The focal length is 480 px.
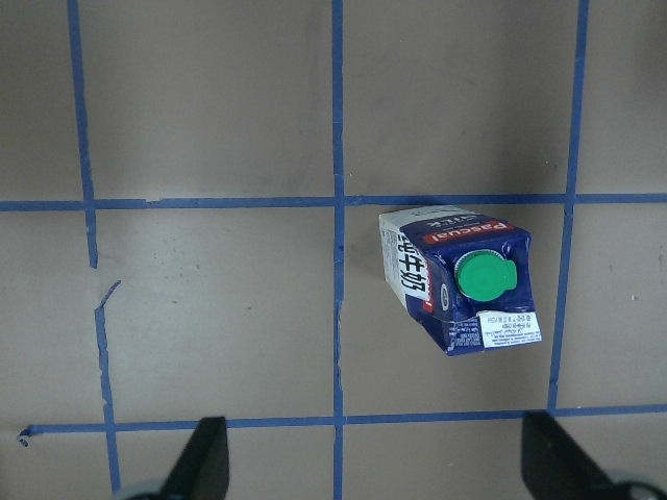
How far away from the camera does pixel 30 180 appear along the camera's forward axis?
1.528 ft

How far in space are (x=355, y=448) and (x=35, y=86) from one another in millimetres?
491

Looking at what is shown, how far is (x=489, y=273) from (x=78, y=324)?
1.362ft

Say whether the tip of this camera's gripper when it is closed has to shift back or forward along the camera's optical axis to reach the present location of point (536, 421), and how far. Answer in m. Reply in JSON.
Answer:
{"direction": "back", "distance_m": 0.023}

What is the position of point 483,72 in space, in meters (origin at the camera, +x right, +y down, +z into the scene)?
(0.140, -0.170, 0.469)

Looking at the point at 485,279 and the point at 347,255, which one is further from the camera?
the point at 347,255

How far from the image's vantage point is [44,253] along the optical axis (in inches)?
18.87

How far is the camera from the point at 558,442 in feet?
0.406

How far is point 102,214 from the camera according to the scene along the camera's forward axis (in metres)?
0.475

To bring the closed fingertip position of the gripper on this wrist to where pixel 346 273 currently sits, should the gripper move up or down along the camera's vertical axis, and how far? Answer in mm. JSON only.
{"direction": "up", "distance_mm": 32}

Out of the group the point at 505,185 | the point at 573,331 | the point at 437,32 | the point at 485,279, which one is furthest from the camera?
the point at 573,331

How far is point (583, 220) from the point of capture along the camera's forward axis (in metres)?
0.502

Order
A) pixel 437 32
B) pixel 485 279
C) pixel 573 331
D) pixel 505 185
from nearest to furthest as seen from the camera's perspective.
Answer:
pixel 485 279 → pixel 437 32 → pixel 505 185 → pixel 573 331

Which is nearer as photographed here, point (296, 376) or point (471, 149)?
point (471, 149)

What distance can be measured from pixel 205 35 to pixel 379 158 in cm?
20.1

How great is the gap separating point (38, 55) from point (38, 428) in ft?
1.253

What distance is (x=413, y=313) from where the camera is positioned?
375 mm

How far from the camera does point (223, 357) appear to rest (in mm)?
509

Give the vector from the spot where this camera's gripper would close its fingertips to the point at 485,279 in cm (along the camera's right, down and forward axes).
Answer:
(8.1, -3.9, 14.4)

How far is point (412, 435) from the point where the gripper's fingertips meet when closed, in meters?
0.413

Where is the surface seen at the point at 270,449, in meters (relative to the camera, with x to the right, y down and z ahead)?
(-0.077, 0.224, 0.532)

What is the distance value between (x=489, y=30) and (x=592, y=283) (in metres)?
0.284

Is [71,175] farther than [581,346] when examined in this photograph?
No

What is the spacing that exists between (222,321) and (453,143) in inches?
11.74

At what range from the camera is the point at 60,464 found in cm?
52.2

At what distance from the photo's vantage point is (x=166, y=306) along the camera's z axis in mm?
496

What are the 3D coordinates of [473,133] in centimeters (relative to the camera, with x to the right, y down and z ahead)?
(13.3, -11.3, 48.0)
